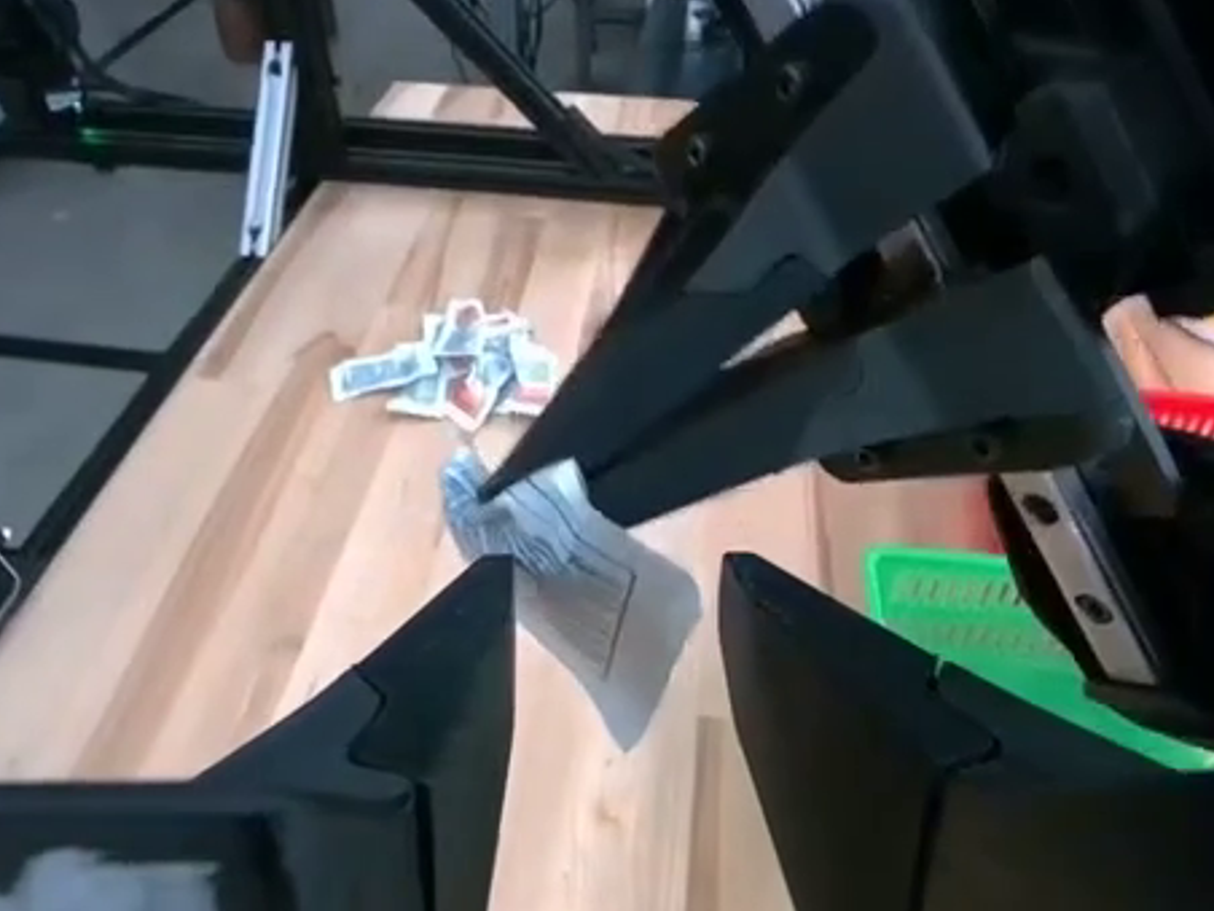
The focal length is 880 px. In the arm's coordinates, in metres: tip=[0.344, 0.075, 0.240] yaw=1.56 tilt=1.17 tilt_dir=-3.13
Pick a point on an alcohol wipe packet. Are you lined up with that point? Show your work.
Alcohol wipe packet: pixel (573, 571)
Where the gripper would land, going straight down: (640, 600)
Error right in the picture ≈ -0.008 m
Error up in the picture ≈ 0.003 m
Picture right, in the arm's axes = (cos(yaw), sin(yaw)) = (cos(1.56), sin(1.56)) = (0.011, 1.000)
Picture up, in the arm's axes = (-sin(yaw), cos(yaw)) = (-1.000, 0.011)
Move = error right · picture right + error up · picture up = -0.008 · (0.011, 1.000) + 0.003 · (-1.000, 0.011) = (-0.003, -0.008) m
New position = tip + move = (0.344, 0.075) + (-0.003, -0.008) = (0.341, 0.067) m
Length of the move = √((-0.003)² + (-0.008)²) = 0.009 m
Lined up (within 0.02 m)? 0.009 < 0.02, so yes
